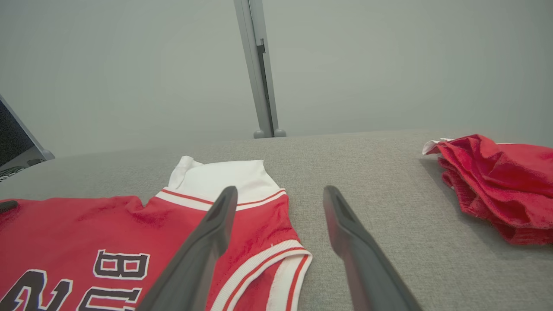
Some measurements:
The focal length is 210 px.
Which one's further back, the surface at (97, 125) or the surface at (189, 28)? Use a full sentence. Looking at the surface at (97, 125) and the surface at (189, 28), the one further back is the surface at (97, 125).
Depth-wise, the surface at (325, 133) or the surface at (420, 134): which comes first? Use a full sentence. Checking the surface at (325, 133) against the surface at (420, 134), the one with less depth is the surface at (420, 134).
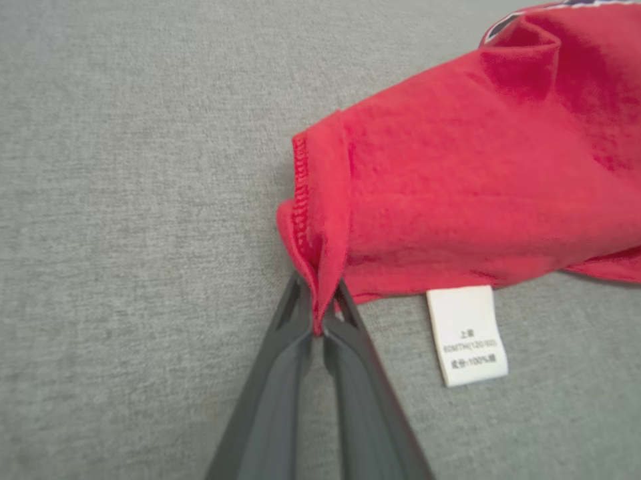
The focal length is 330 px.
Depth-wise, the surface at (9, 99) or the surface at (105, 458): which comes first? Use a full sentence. Checking the surface at (9, 99) against the surface at (105, 458), the one with less depth is the surface at (105, 458).
